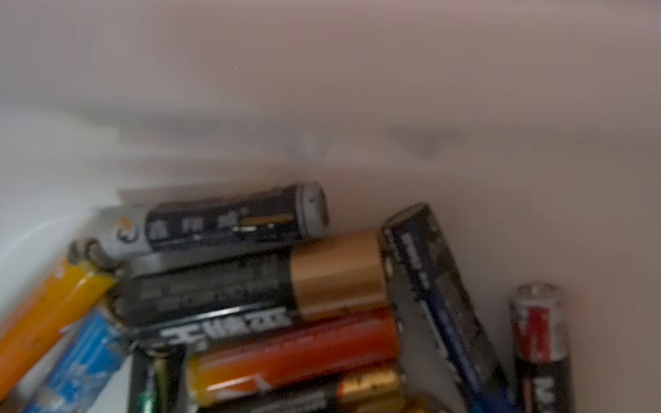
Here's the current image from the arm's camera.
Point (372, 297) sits 8 cm from the camera.
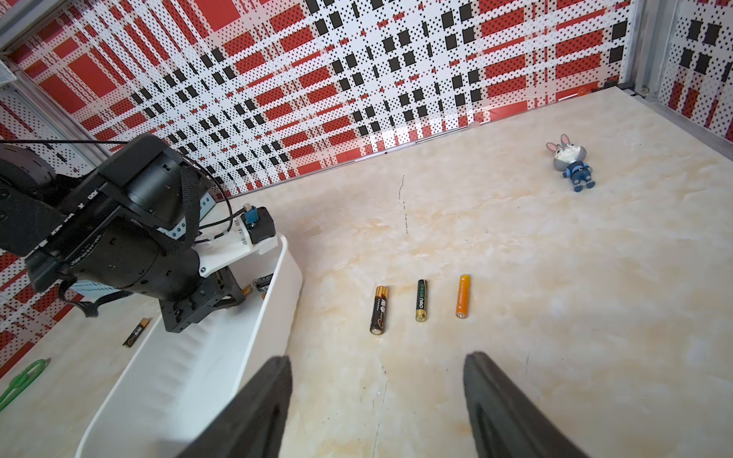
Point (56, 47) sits 60 cm from the camera.
